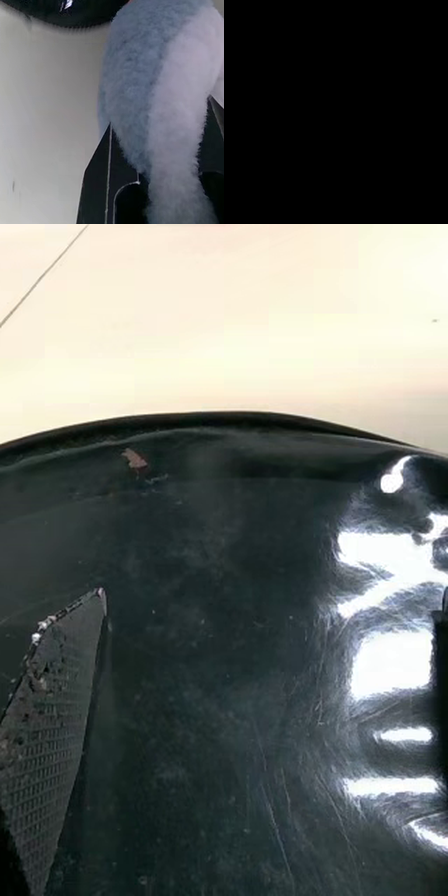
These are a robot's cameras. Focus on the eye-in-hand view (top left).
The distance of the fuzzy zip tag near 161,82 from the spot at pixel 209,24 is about 2.2 cm.
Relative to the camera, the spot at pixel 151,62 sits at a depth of 6.7 cm.
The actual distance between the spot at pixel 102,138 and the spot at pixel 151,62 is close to 2.0 cm.
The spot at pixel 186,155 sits 6.4 cm from the camera.
